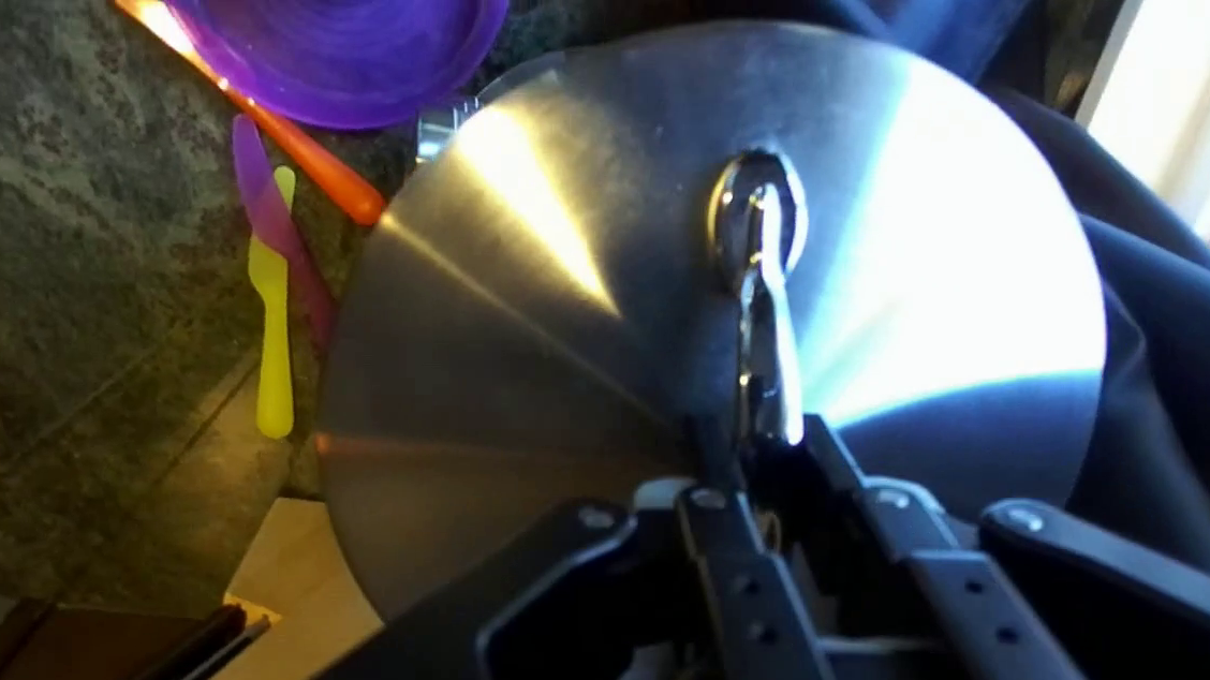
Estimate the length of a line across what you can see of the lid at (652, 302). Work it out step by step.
Physical size ≈ 16.5 cm
Edge pixels: (329, 358), (1082, 229)
Size in the image = √((1082 − 329)² + (358 − 229)²) = 764 px
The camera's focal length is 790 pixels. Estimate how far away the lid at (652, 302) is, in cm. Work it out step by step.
Depth = focal length × physical size / size in the image = 790 × 16.5 / 764 = 17.1 cm
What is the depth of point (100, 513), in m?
0.526
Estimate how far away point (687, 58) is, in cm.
15.0
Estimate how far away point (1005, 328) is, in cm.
17.5
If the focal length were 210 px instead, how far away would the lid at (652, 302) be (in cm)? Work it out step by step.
Depth = focal length × physical size / size in the image = 210 × 16.5 / 764 = 4.5 cm
